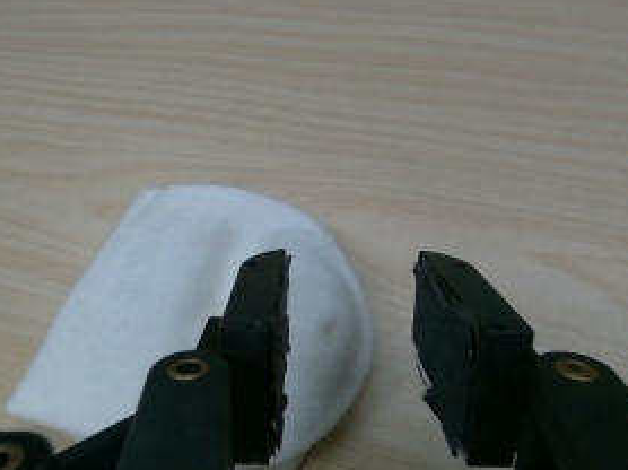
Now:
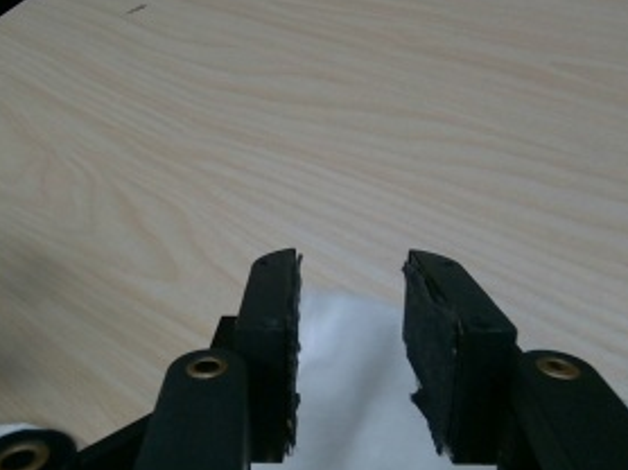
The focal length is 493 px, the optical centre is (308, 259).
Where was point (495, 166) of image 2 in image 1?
[25, 11]
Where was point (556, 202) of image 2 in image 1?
[63, 23]
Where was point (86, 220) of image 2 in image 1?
out of view
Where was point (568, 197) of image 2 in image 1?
[71, 18]
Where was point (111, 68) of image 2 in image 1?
out of view
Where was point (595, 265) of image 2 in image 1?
[78, 53]
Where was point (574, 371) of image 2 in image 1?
on the gripper
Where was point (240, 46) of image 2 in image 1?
out of view
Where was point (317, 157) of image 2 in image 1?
out of view
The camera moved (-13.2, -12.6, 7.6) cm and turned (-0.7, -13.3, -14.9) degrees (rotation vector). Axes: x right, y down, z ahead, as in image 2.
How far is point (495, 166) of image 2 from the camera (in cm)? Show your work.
Same point in image 1: (25, 11)
Lens distortion: small
With the camera's turn undone = (25, 11) rotated by (0.7, 13.3, 14.9) degrees = (225, -21)
Parallax in x = 225 − 495 = -270 px
Pixels from centre = 225 − 308 = -83 px
Depth = (focal length × move right − pixels from centre × move ahead) / parallax = (493 × (-13.2) − (-83) × 7.6) / (-270) = (-6507.6 − (-630.8)) / (-270) = -5876.8 / (-270) = 21.8 cm
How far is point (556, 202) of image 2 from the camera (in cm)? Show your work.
Same point in image 1: (63, 23)
Lens distortion: small
With the camera's turn undone = (63, 23) rotated by (0.7, 13.3, 14.9) degrees = (254, -6)
Parallax in x = 254 − 556 = -302 px
Pixels from centre = 254 − 308 = -54 px
Depth = (focal length × move right − pixels from centre × move ahead) / parallax = (493 × (-13.2) − (-54) × 7.6) / (-302) = (-6507.6 − (-410.4)) / (-302) = -6097.2 / (-302) = 20.2 cm
